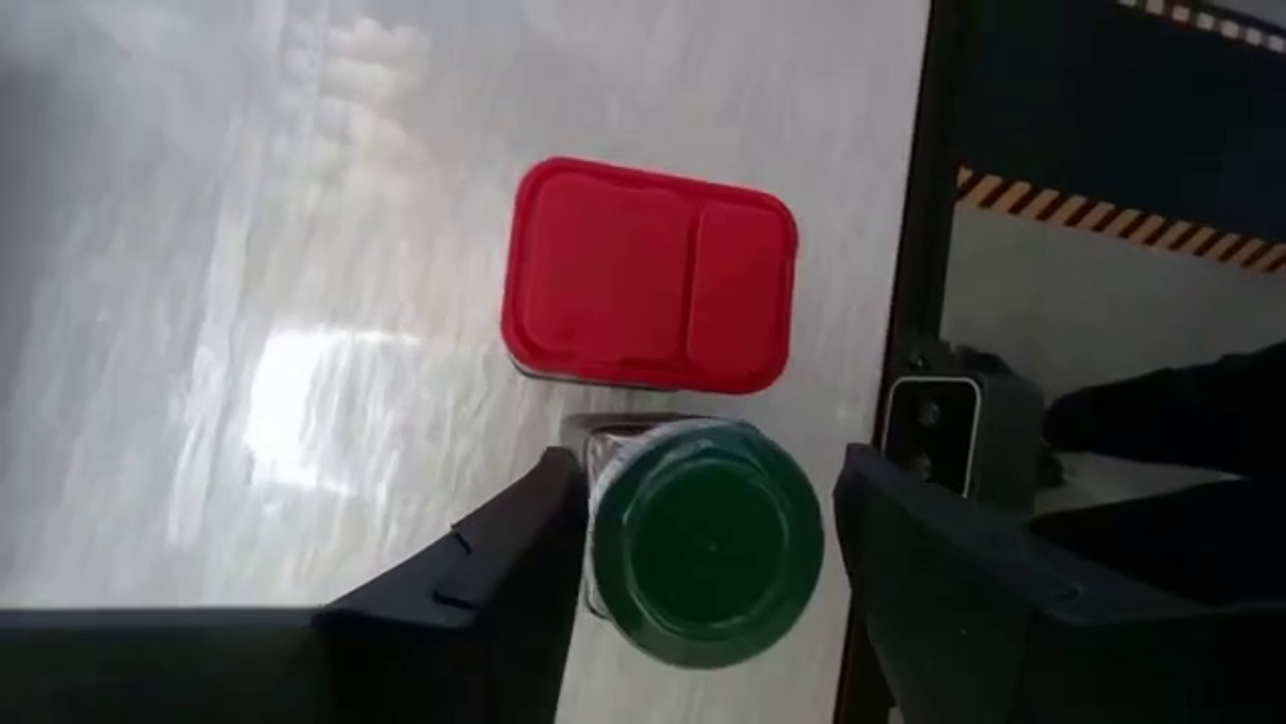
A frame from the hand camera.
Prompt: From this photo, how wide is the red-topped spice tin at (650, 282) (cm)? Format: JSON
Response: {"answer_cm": 6.1}

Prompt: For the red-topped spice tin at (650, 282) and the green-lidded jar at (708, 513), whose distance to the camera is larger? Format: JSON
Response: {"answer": "red-topped spice tin"}

